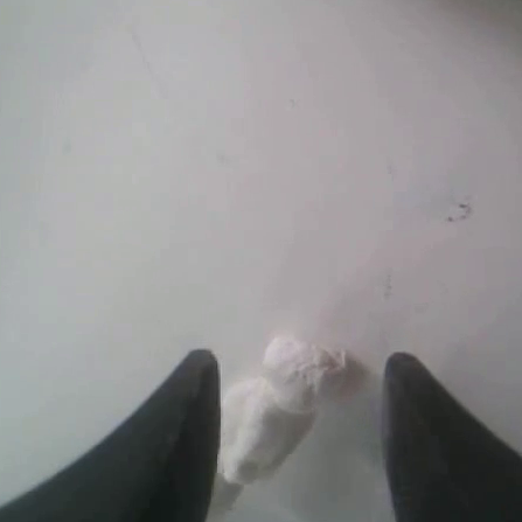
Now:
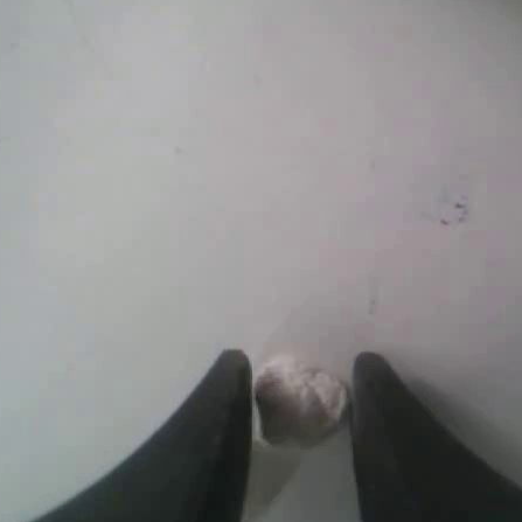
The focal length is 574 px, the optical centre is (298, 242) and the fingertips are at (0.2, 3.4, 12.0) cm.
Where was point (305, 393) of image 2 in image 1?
[316, 367]
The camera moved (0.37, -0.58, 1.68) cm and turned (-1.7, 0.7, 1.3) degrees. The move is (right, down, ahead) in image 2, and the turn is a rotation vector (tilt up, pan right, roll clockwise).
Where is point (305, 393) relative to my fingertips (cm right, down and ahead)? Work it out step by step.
Match in image 1: (316, 367)
Lens distortion: small
With the camera's turn undone = (316, 367) rotated by (1.7, -0.7, -1.3) degrees = (312, 349)
Parallax in y = 349 - 393 = -44 px
Pixels from centre = 349 - 242 = 107 px
Depth = (focal length * move down - pixels from centre * move ahead) / parallax = (574 * (-0.58) - 107 * 1.68) / (-44) = (-332.92 - 179.76) / (-44) = -512.68 / (-44) = 11.7 cm
Right of the camera = (x - centre x) * depth / focal length = (305 - 298) * 11.7 / 574 = 0.1 cm
Down from the camera = (y - centre y) * depth / focal length = (393 - 242) * 11.7 / 574 = 3.1 cm
Offset = (right, down, depth) - fingertips = (0.1, 3.1, 11.7) - (0.2, 3.4, 12.0) = (-0.1, -0.3, -0.3) cm
Between the fingers? yes
